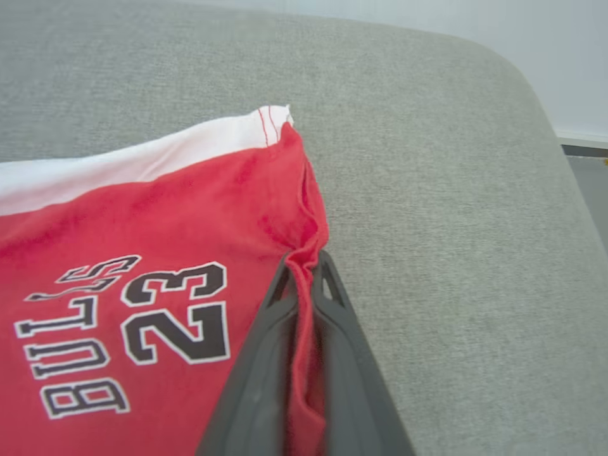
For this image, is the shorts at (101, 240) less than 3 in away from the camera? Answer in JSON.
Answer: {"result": false}
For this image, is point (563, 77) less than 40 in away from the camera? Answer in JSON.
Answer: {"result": true}
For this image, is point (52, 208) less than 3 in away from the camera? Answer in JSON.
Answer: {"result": false}
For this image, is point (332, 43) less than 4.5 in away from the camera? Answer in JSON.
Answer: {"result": false}
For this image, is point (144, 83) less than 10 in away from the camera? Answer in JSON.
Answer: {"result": true}
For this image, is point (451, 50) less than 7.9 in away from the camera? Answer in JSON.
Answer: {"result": false}
